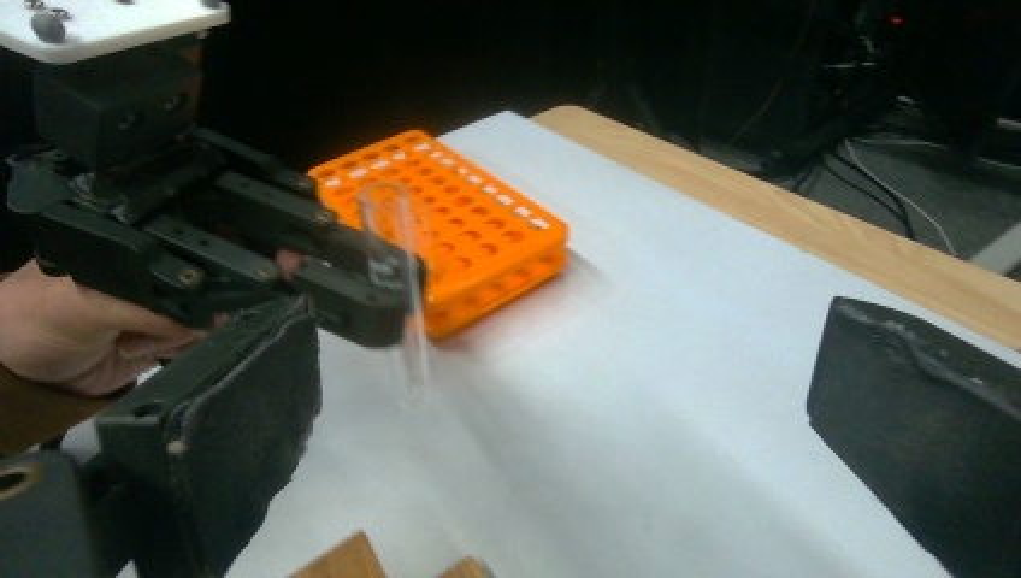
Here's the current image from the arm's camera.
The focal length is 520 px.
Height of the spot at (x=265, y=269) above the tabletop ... 0.165 m
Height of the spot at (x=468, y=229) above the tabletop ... 0.046 m
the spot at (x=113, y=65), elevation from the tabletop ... 0.222 m
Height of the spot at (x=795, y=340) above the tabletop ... 0.000 m
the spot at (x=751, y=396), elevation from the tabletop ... 0.000 m
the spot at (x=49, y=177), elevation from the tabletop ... 0.195 m
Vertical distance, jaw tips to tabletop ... 0.182 m
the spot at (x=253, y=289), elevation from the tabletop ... 0.162 m
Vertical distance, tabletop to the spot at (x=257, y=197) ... 0.170 m
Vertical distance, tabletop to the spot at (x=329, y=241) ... 0.154 m
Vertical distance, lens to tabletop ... 0.263 m
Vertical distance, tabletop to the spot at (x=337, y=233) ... 0.156 m
